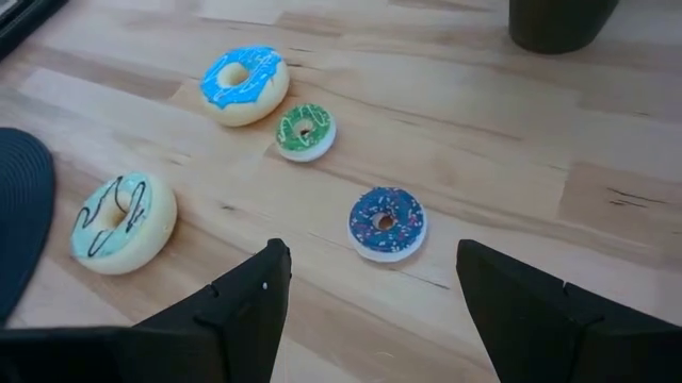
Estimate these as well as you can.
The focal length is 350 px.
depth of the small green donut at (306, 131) about 267 mm
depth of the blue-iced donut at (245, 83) about 296 mm
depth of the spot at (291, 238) about 242 mm
